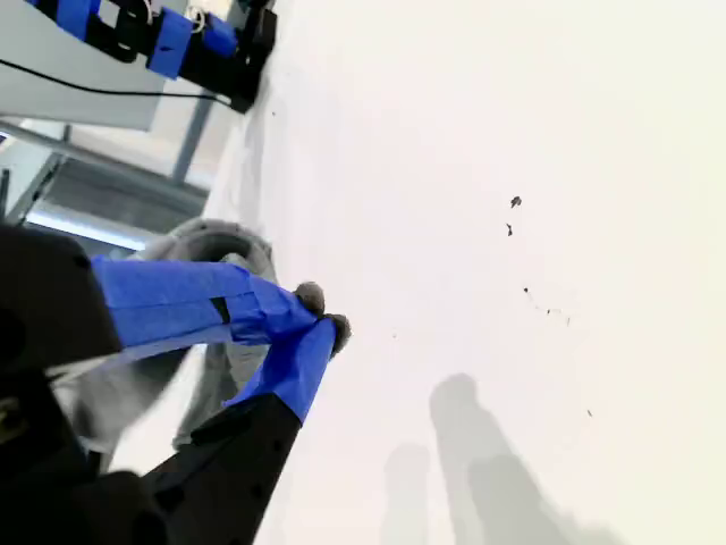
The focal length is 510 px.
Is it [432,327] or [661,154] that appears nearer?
[661,154]

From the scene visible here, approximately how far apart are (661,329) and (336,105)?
23.8 cm

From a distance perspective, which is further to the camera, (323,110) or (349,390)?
(323,110)

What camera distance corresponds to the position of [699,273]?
0.327ft

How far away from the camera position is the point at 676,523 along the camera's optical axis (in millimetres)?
91

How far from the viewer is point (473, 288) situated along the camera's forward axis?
15.5 centimetres

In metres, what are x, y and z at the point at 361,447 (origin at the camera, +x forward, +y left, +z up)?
(0.184, 0.002, -0.063)

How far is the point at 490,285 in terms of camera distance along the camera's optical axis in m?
0.149

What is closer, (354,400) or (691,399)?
(691,399)

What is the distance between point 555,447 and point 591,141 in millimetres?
76

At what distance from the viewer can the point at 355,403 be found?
0.639 ft

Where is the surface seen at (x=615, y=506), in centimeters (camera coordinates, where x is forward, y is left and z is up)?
(10.2, -4.9, -4.6)

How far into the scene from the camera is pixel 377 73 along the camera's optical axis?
26.1cm

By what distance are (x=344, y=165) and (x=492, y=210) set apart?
0.126m

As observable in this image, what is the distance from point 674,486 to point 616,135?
3.10 inches

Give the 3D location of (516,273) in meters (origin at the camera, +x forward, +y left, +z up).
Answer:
(0.141, -0.041, 0.000)

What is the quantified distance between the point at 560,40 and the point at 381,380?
0.123 m

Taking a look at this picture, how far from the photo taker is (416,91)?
0.219 meters

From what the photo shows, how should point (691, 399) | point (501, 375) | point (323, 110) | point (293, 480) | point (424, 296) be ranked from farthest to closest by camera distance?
point (323, 110)
point (293, 480)
point (424, 296)
point (501, 375)
point (691, 399)

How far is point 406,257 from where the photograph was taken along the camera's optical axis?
19.1 centimetres

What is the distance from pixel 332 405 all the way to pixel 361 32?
0.691 feet

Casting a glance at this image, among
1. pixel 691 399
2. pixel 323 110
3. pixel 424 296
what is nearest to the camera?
pixel 691 399

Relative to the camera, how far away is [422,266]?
18.0 centimetres
